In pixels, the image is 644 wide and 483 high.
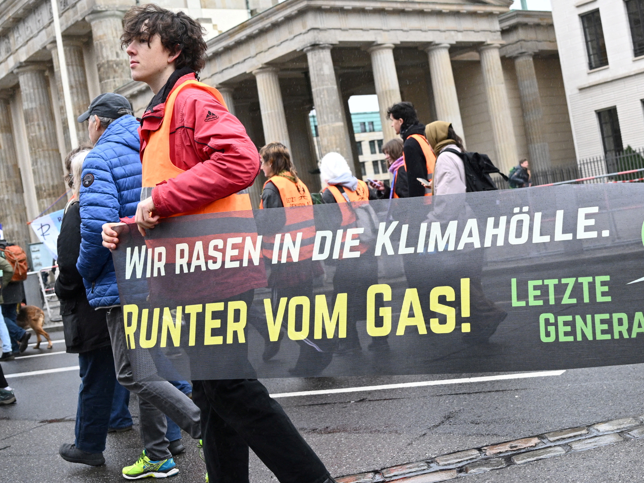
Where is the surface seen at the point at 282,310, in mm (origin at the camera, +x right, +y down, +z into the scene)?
(-147, 269, 3665)

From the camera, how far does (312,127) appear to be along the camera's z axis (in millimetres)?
52672

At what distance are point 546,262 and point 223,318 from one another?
1281 mm

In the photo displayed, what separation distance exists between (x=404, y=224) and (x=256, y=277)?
63 centimetres

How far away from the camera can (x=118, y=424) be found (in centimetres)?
675

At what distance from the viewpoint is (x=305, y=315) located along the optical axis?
11.9 ft

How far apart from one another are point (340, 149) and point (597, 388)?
88.4ft

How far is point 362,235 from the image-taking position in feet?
11.6

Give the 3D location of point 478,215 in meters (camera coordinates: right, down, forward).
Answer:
(0.58, -0.10, 3.38)

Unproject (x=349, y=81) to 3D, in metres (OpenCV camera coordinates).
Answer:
(1.32, -7.45, 43.05)

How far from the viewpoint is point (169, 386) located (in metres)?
5.05

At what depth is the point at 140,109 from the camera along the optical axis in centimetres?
4141

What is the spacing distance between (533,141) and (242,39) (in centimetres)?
1330

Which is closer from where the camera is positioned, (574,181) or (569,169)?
(574,181)

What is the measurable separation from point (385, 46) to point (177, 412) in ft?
96.2

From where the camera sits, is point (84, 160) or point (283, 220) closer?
point (283, 220)

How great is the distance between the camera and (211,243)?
12.1 feet

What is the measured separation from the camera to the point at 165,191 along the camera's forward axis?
3548 mm

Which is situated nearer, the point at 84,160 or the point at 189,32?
the point at 189,32

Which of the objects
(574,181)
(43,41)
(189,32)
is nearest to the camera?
(189,32)

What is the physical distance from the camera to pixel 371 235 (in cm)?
353

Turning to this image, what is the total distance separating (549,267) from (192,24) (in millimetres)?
1862

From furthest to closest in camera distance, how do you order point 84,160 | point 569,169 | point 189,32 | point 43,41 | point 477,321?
point 43,41 → point 569,169 → point 84,160 → point 189,32 → point 477,321
